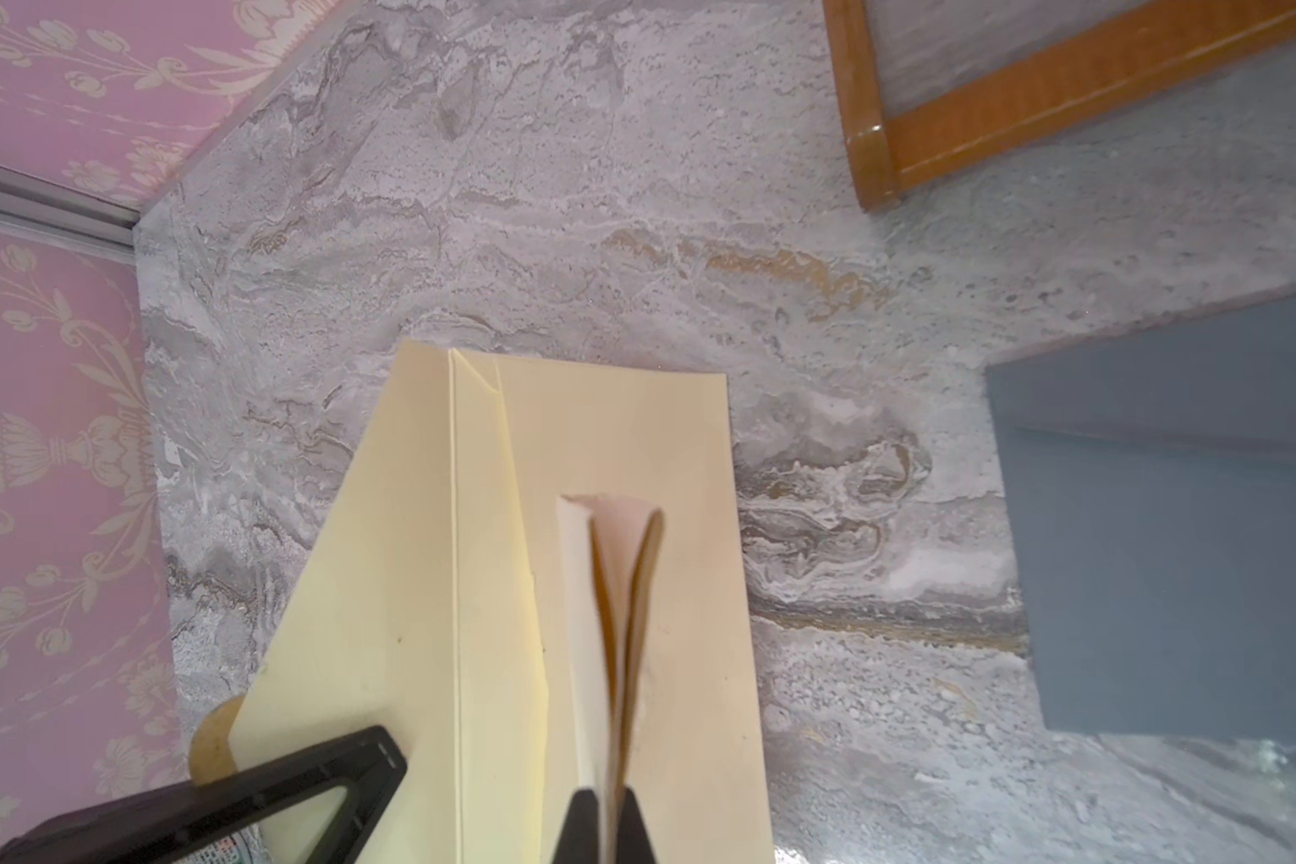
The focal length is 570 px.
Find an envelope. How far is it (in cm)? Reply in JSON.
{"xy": [422, 629], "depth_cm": 16.6}
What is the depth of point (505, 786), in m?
0.170
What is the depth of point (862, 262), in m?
0.204
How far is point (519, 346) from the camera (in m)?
0.289
